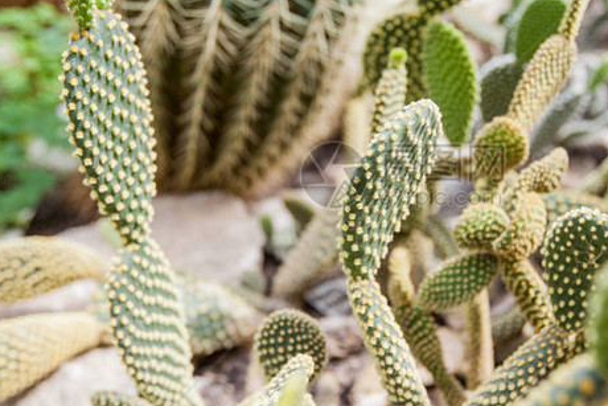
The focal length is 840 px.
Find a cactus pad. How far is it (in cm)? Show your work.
Position in the image: (111, 122)
Endpoints: (95, 13), (130, 241)
Size in pixels = sqrt((130 - 95)^2 + (241 - 13)^2) = 231 px
Actual size: about 11.0 cm
Distance from the camera = focal length * actual size / size in pixels = 840 * 11.0 / 231 = 40.0 cm
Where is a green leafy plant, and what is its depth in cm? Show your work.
Position in the image: (19, 110)
Endpoints: (13, 226), (21, 9)
Size in pixels = sqrt((21 - 13)^2 + (226 - 9)^2) = 217 px
Actual size: about 19.9 cm
Distance from the camera = focal length * actual size / size in pixels = 840 * 19.9 / 217 = 77.0 cm
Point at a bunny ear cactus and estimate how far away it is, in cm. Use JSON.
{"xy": [119, 140], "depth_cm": 40.7}
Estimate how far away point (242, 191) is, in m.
0.73
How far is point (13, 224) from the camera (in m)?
0.72
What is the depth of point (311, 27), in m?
0.64
